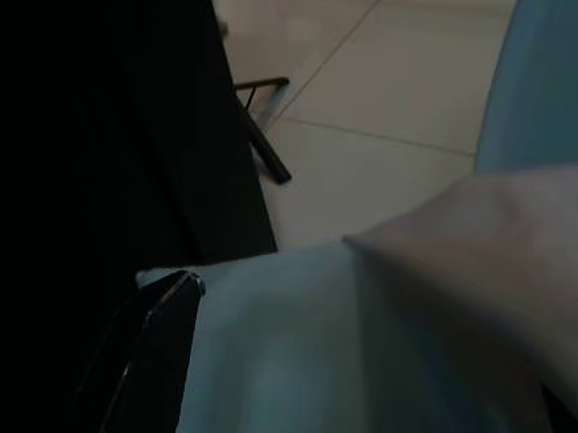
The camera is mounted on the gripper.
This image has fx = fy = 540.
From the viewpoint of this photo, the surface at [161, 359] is 0.090 metres away.
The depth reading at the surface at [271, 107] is 1.063 metres.
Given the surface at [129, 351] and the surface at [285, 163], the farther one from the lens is the surface at [285, 163].
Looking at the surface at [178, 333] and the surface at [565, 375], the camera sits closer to the surface at [565, 375].
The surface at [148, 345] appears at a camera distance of 0.085 metres.
